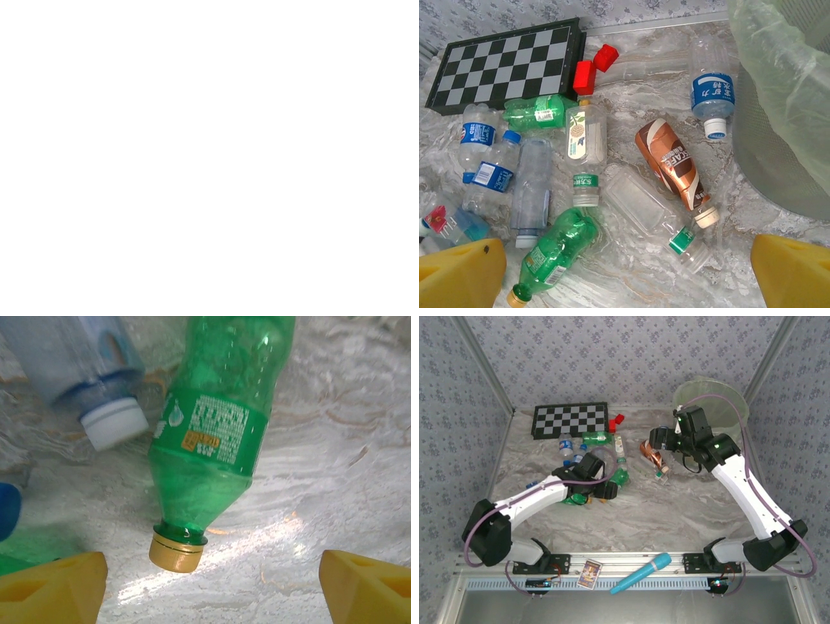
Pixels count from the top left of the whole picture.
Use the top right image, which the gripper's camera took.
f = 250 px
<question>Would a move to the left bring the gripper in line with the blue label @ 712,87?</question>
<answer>No</answer>
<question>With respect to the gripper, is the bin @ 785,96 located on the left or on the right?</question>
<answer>Right</answer>
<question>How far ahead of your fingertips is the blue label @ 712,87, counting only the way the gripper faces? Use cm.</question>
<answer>29.3 cm</answer>
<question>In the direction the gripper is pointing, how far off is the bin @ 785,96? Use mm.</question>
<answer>43 mm</answer>
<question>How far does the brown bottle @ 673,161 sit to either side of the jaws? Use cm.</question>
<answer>Right by 6.5 cm</answer>
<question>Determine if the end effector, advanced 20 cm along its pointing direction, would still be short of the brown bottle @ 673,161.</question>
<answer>Yes</answer>
